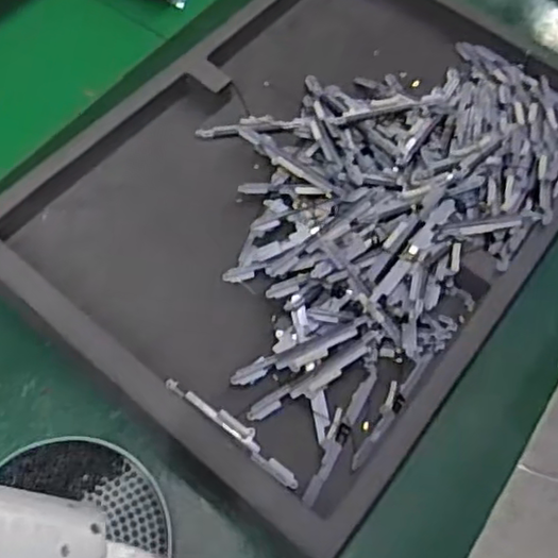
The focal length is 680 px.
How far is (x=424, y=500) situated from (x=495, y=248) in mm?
167

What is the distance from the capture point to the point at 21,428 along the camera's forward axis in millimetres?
408

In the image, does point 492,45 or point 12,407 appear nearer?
point 12,407

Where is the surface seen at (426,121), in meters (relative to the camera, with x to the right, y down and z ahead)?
(0.107, -0.115, 0.496)

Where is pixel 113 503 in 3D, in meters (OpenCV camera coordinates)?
(-0.094, 0.126, 0.387)

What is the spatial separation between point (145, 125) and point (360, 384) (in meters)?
0.243

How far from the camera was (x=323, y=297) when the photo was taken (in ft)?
1.462

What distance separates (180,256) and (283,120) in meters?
0.138

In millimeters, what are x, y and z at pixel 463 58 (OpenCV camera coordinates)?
(153, -183, 565)

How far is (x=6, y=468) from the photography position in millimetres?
382

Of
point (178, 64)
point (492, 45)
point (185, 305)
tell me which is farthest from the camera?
point (492, 45)

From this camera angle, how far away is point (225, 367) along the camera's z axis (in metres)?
0.420

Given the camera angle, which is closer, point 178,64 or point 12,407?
point 12,407

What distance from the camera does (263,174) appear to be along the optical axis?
0.488m

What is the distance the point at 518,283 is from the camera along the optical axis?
0.448 meters

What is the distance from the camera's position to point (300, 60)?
21.53 inches

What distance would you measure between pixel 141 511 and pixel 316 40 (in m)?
0.387

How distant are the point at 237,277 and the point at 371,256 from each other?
0.287 ft

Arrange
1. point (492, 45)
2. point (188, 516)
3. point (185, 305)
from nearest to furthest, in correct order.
point (188, 516), point (185, 305), point (492, 45)

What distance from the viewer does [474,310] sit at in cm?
44.3

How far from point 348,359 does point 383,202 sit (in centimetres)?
10.8

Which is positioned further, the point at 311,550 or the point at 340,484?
the point at 340,484

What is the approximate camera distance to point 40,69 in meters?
0.545
